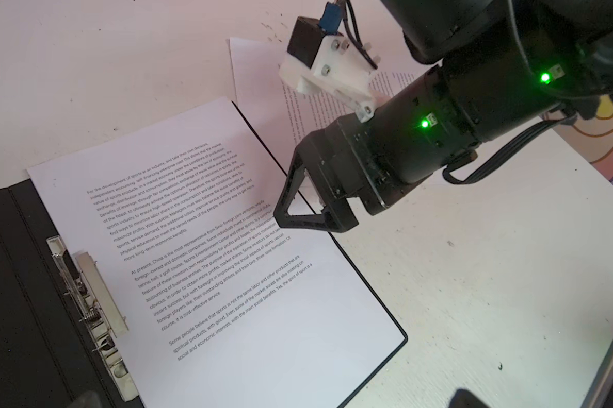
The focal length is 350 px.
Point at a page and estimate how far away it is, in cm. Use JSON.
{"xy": [262, 329], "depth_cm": 29.9}
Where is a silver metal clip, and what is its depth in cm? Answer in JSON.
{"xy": [104, 321], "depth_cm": 26.7}
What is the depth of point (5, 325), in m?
0.26
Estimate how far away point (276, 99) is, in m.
0.43
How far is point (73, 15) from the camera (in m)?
0.41
